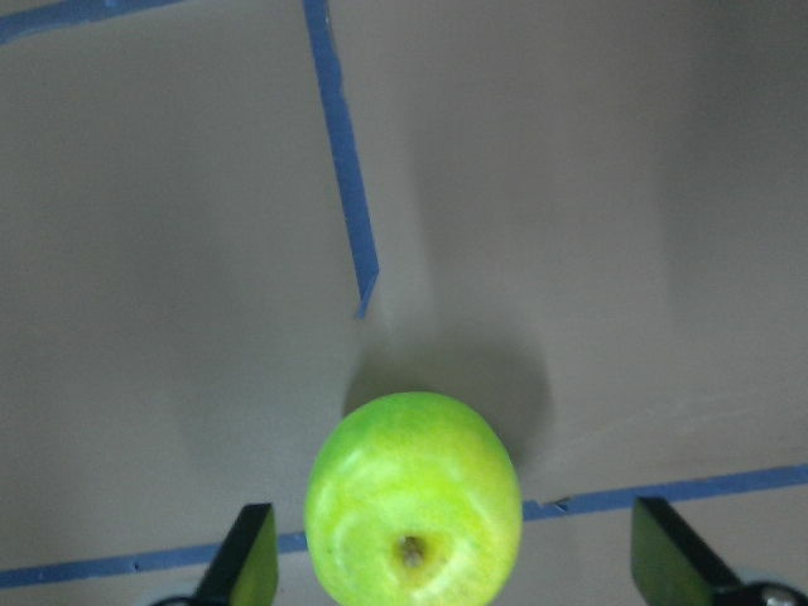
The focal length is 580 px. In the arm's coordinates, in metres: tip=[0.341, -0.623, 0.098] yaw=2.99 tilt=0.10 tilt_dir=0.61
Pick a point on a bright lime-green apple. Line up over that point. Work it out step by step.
Bright lime-green apple: at (413, 499)
Spot straight below the gripper: (451, 450)
Offset right in the image ≈ -0.013 m
Offset up in the image ≈ -0.015 m
Image right, in the arm's axes = (cos(yaw), sin(yaw)) = (cos(2.99), sin(2.99)) = (-0.989, 0.151)
Image up, in the arm's axes = (-sin(yaw), cos(yaw)) = (-0.151, -0.989)
Move = offset right × image right + offset up × image up = -0.013 × (-0.989, 0.151) + (-0.015) × (-0.151, -0.989) = (0.015, 0.013) m
New position = tip + move = (0.341, -0.623) + (0.015, 0.013) = (0.356, -0.610) m
Distance to move = √(0.015² + 0.013²) = 0.01985 m
Lined up before the move (within 0.02 m)? 0.01985 < 0.02, so yes
